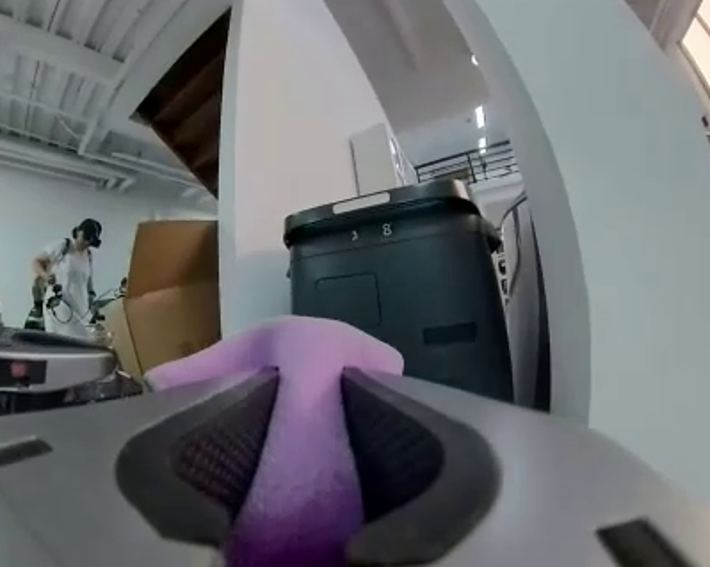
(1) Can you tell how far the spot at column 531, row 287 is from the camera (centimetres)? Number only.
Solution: 75.1
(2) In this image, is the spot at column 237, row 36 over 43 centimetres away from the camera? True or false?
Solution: True
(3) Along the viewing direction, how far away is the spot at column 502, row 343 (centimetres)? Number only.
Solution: 58.5
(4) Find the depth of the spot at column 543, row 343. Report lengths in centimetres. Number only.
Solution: 70.2
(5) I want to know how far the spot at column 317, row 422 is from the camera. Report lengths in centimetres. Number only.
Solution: 10.7
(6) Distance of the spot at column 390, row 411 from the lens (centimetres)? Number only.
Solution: 8.7
